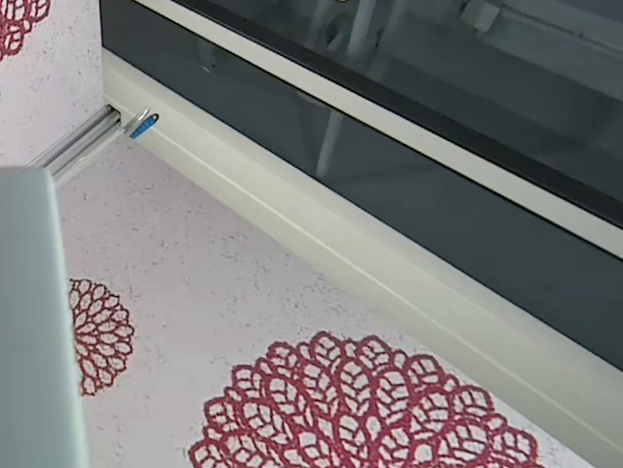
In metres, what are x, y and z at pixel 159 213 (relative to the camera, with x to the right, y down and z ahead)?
(-0.214, -0.027, 0.980)

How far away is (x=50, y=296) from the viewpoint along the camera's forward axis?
7.7 cm

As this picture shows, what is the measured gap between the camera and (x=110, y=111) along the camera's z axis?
3.418 ft

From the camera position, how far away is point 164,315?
2.928 ft

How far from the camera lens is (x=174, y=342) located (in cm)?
87.6

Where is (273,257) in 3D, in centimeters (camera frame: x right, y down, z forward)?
(-5.4, 3.1, 97.5)

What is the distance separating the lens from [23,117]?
868 mm

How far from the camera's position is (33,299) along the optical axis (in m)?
0.076

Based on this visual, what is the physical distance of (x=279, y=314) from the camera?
928 millimetres

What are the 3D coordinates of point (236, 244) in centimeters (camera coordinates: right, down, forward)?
(-10.4, 1.5, 97.4)

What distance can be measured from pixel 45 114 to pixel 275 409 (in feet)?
1.613

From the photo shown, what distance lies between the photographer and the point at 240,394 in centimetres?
85.8

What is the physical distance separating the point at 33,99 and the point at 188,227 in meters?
0.289

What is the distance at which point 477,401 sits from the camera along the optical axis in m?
0.922
